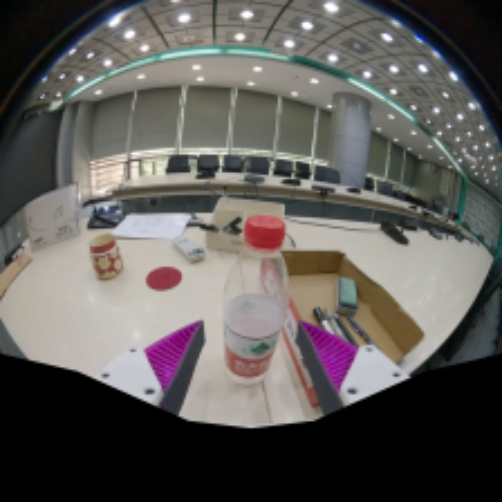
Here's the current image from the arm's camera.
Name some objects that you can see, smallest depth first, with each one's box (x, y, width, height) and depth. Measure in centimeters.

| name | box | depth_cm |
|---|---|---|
| plastic bottle | [224, 215, 65, 170] | 15.7 |
| red paper cup | [90, 233, 33, 47] | 36.5 |
| red round coaster | [146, 267, 36, 24] | 42.4 |
| cardboard box tray | [282, 251, 142, 112] | 49.2 |
| white remote control | [173, 235, 33, 27] | 50.3 |
| beige cardboard box | [206, 197, 79, 56] | 66.5 |
| white paper sheet | [112, 213, 78, 27] | 68.3 |
| black office chair | [376, 182, 16, 15] | 306.3 |
| black office chair | [166, 155, 24, 20] | 408.3 |
| black office chair | [197, 155, 23, 18] | 425.2 |
| black office chair | [222, 155, 22, 18] | 471.7 |
| black office chair | [244, 157, 25, 18] | 476.4 |
| black office chair | [273, 159, 21, 18] | 509.2 |
| black office chair | [296, 161, 16, 18] | 539.5 |

